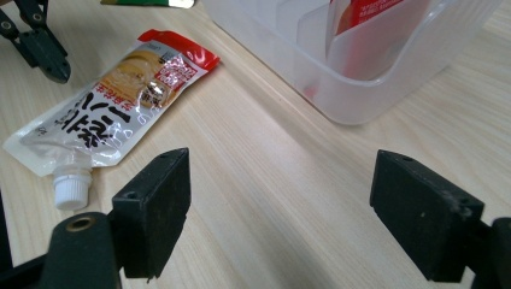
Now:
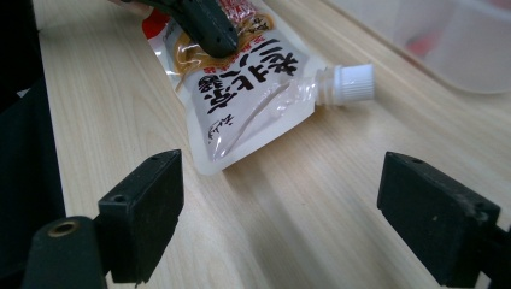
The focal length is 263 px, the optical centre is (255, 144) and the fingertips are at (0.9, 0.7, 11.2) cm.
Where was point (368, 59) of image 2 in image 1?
[279, 98]
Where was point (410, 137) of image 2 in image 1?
[304, 153]
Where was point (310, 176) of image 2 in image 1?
[230, 179]
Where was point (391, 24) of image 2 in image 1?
[291, 75]
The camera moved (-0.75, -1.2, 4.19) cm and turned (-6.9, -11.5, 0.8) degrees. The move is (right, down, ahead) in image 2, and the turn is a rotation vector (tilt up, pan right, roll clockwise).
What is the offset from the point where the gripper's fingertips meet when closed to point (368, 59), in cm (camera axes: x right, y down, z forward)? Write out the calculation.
Match in image 1: (279, 98)
Lens distortion: small
Without the rotation = (279, 98) rotated by (6.9, 11.5, -0.8) degrees = (335, 61)
Shift in x = 335 - 368 = -33 px
Pixels from centre = 335 - 255 = 80 px
Depth = (focal length * move right - pixels from centre * move ahead) / shift = (263 * (-0.75) - 80 * 4.19) / (-33) = (-197.25 - 335.2) / (-33) = -532.45 / (-33) = 16.1 cm
Right of the camera = (x - centre x) * depth / focal length = (368 - 255) * 16.1 / 263 = 6.9 cm
Down from the camera = (y - centre y) * depth / focal length = (59 - 144) * 16.1 / 263 = -5.2 cm
From the fingertips = (right, down, depth) - fingertips = (6.9, -5.2, 16.1) - (0.9, 0.7, 11.2) = (6.0, -5.9, 4.9) cm
If I closed now, would that point be between the fingertips? no
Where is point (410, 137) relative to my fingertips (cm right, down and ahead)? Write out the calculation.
Match in image 1: (304, 153)
Lens distortion: small
Without the rotation = (304, 153) rotated by (6.9, 11.5, -0.8) degrees = (362, 120)
Shift in x = 362 - 410 = -48 px
Pixels from centre = 362 - 255 = 107 px
Depth = (focal length * move right - pixels from centre * move ahead) / shift = (263 * (-0.75) - 107 * 4.19) / (-48) = (-197.25 - 448.33) / (-48) = -645.58 / (-48) = 13.4 cm
Right of the camera = (x - centre x) * depth / focal length = (410 - 255) * 13.4 / 263 = 7.9 cm
Down from the camera = (y - centre y) * depth / focal length = (137 - 144) * 13.4 / 263 = -0.4 cm
From the fingertips = (right, down, depth) - fingertips = (7.9, -0.4, 13.4) - (0.9, 0.7, 11.2) = (7.0, -1.1, 2.2) cm
If I closed now, would that point be between the fingertips? no
